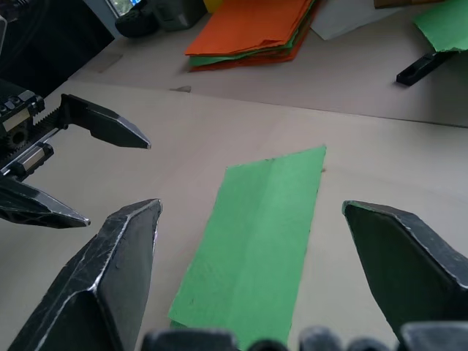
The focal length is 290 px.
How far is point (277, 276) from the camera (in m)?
0.165
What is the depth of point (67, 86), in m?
0.555
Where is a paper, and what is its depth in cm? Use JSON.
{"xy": [239, 287], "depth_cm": 16.7}
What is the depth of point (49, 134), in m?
0.198
